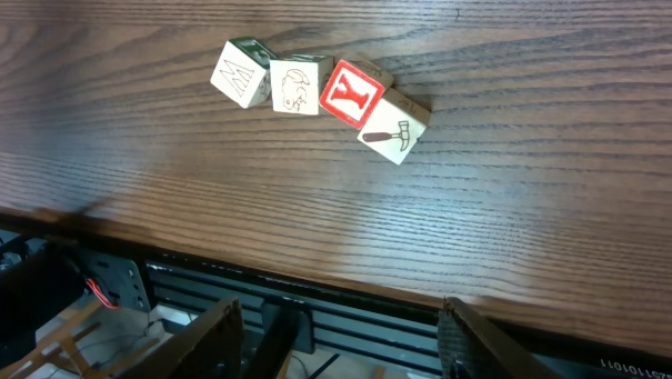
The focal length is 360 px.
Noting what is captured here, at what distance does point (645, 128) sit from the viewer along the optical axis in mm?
190

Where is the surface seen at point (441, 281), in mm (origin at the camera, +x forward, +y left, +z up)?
(276, -81, -70)

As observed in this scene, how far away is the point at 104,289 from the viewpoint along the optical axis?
38.1 centimetres

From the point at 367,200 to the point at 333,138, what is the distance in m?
0.052

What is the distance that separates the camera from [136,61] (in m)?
0.274

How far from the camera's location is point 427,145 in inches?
9.14

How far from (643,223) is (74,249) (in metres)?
0.476

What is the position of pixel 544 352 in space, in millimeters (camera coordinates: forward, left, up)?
(247, -144, -113)

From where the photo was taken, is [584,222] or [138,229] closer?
[584,222]

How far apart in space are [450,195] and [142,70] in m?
0.248

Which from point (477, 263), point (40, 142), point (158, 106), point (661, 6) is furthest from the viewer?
point (40, 142)

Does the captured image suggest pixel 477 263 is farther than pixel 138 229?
No

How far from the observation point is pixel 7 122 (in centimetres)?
35.4

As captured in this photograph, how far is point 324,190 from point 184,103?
5.02 inches

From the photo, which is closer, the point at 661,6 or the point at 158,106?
the point at 661,6

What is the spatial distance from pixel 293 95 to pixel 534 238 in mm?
182

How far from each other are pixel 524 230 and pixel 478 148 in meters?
0.066

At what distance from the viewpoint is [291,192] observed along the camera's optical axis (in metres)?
0.283

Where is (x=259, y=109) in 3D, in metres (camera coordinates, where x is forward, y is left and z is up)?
(0.259, 0.055, 0.058)

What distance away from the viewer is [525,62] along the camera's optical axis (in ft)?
0.636

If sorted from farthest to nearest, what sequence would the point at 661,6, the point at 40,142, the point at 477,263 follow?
1. the point at 40,142
2. the point at 477,263
3. the point at 661,6

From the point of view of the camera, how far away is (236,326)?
90mm

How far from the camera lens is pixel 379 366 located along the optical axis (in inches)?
12.55
